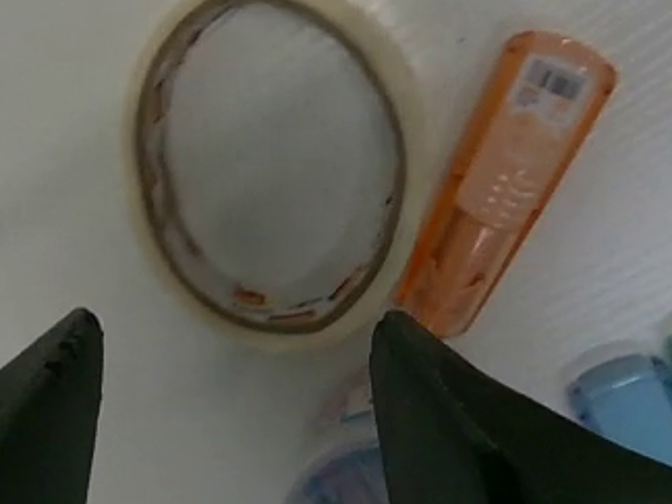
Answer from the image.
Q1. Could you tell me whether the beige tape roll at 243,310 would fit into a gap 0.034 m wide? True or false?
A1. false

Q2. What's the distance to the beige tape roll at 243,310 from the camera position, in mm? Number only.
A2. 227

